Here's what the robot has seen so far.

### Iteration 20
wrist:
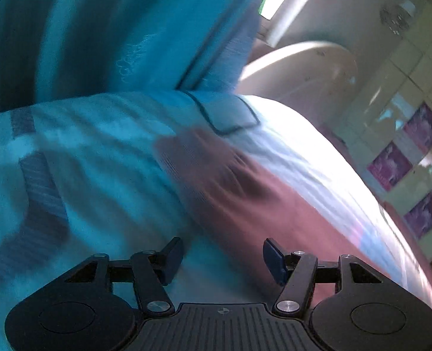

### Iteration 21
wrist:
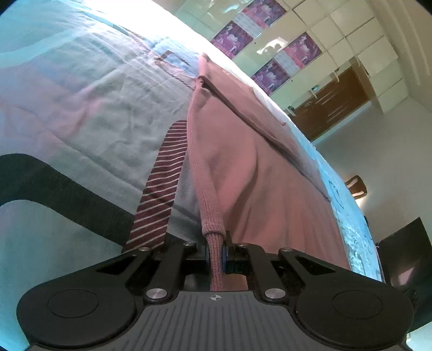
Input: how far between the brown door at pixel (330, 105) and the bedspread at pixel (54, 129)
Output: approximately 408.9cm
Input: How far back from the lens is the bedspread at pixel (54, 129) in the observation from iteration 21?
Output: approximately 10.0cm
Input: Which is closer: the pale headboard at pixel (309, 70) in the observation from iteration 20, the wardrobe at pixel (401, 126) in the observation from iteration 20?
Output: the pale headboard
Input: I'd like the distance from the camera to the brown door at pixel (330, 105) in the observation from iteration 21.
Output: approximately 317.6cm
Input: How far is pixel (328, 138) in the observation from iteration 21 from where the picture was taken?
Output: approximately 364.5cm
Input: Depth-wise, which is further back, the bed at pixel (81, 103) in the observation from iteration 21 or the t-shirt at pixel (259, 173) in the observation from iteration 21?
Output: the t-shirt
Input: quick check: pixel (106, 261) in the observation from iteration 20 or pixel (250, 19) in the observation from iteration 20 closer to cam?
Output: pixel (106, 261) in the observation from iteration 20
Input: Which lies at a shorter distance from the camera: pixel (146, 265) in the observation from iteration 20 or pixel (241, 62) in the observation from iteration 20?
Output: pixel (146, 265) in the observation from iteration 20
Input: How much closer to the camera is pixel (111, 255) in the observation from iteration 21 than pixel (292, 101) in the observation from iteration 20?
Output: 80.0cm
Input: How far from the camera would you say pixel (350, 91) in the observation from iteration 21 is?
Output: approximately 287.6cm
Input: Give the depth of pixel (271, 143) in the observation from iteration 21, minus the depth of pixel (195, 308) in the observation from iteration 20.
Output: 32.9cm
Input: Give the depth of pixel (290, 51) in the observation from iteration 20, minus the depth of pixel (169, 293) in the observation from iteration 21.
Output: 56.8cm
